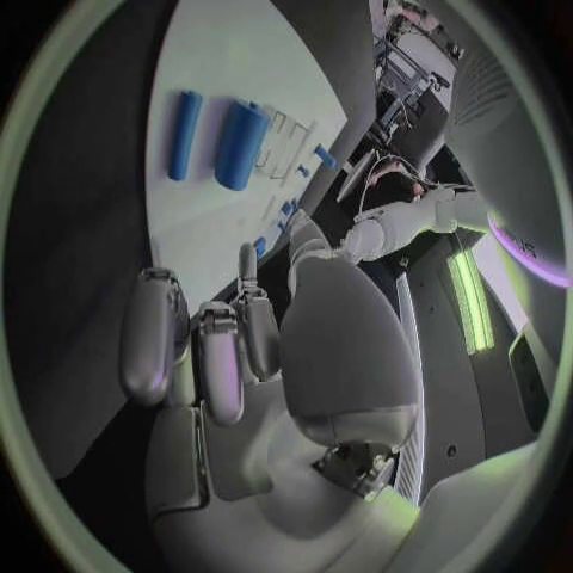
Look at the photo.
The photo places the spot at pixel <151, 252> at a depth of 12.6 cm.
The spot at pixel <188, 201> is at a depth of 13.0 cm.
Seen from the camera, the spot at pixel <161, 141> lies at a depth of 7.3 cm.
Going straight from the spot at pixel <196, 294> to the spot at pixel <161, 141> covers 22.0 cm.
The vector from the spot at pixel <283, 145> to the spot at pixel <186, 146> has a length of 12.3 cm.
